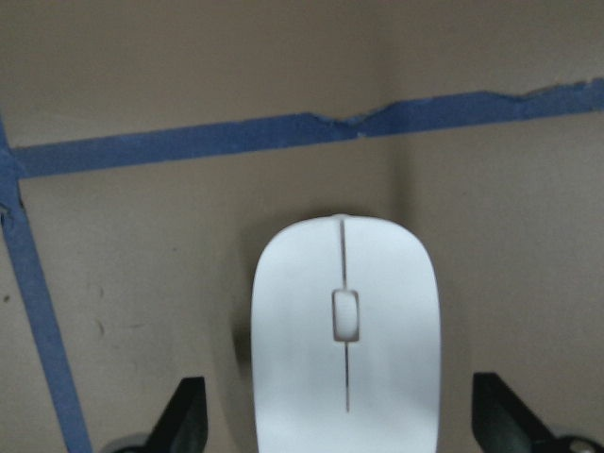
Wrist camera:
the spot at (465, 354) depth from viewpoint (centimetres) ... 15.7
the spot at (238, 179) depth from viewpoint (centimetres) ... 14.3
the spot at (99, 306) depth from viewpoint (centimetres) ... 15.5
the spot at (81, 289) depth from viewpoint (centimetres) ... 15.3
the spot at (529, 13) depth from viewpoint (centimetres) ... 12.9
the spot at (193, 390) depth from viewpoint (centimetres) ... 13.4
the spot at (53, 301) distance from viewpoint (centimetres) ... 15.4
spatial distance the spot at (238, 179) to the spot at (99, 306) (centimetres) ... 6.8
